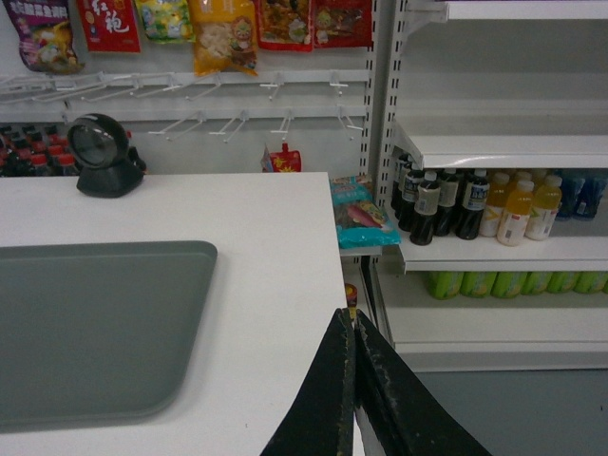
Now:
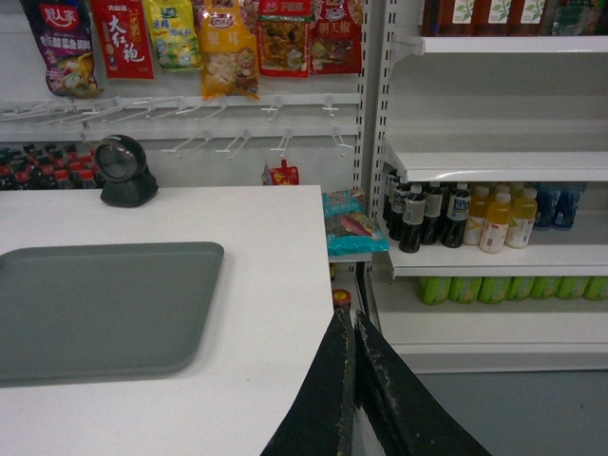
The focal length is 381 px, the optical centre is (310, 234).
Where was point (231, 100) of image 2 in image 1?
[227, 76]
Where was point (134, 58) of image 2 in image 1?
[117, 28]
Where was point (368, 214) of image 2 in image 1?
[375, 202]
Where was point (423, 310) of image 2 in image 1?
[433, 305]
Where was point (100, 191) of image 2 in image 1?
[76, 179]
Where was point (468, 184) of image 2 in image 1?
[487, 171]
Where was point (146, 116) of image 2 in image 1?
[131, 93]
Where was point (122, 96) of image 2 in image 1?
[105, 72]
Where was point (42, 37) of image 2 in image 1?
[12, 3]
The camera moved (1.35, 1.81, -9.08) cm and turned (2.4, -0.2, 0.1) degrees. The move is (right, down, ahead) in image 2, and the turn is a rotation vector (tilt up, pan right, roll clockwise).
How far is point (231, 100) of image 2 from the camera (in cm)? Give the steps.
Same point in image 1: (227, 76)
Lens distortion: small
With the camera's turn undone = (227, 76) rotated by (-2.4, 0.2, -0.1) degrees = (229, 95)
Disparity in y = 95 - 100 = -5 px, too small to triangulate
Depth by eye ≈ 114.9 cm
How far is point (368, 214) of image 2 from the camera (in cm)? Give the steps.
Same point in image 1: (375, 202)
Lens distortion: small
With the camera's turn undone = (375, 202) rotated by (-2.4, 0.2, -0.1) degrees = (376, 218)
Disparity in x = 376 - 368 = 8 px, too small to triangulate
Depth by eye ≈ 137.6 cm
